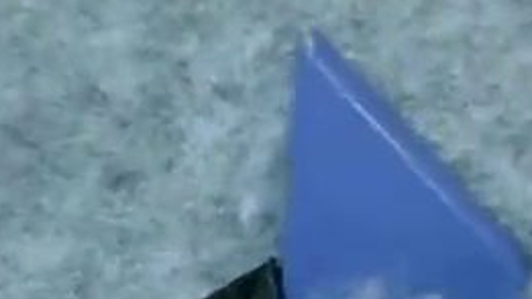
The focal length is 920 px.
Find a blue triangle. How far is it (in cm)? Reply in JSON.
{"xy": [374, 259], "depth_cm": 11.1}
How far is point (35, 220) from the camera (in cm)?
11.7
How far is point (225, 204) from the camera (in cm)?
11.7
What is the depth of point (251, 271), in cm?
11.9
